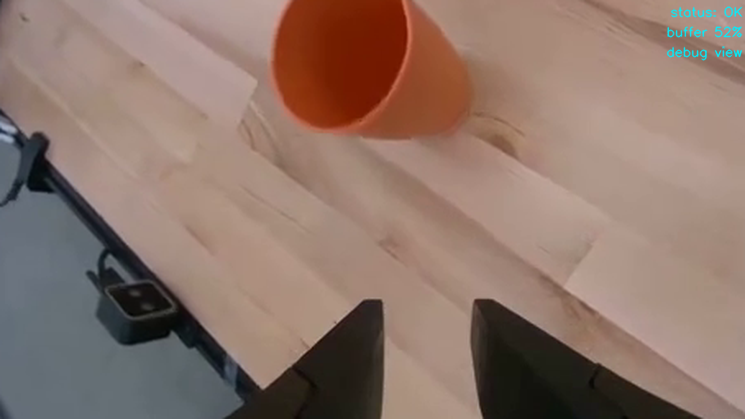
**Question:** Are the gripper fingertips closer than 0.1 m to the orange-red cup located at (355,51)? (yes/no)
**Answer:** No.

